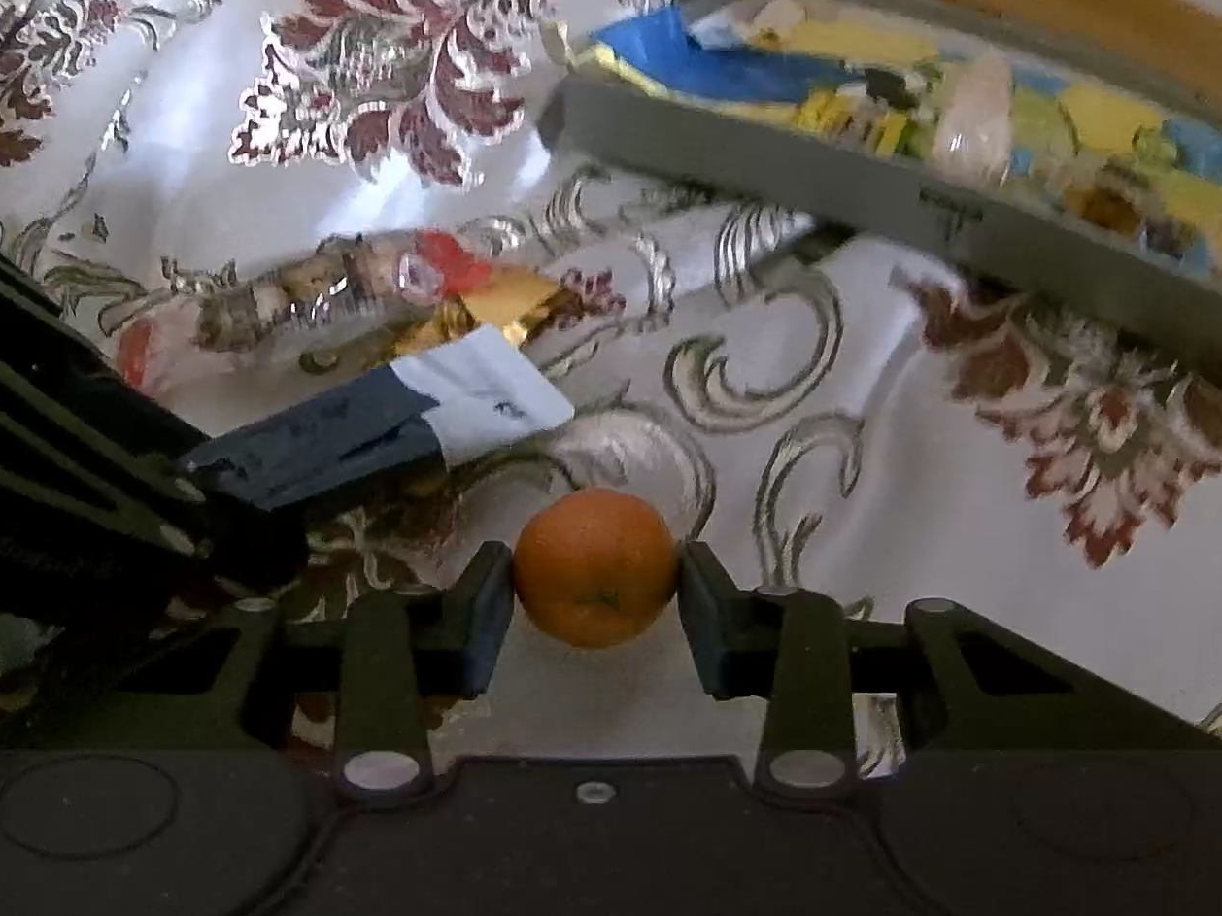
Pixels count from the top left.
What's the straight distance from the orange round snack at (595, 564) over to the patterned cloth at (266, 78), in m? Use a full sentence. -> Measured point to point, the orange round snack at (595, 564) and the patterned cloth at (266, 78) are 0.290 meters apart.
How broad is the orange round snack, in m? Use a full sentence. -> To fit around the orange round snack, the fingers should spread 0.031 meters.
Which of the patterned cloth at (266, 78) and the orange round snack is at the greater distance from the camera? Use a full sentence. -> Between the patterned cloth at (266, 78) and the orange round snack, the object deeper in the scene is the patterned cloth.
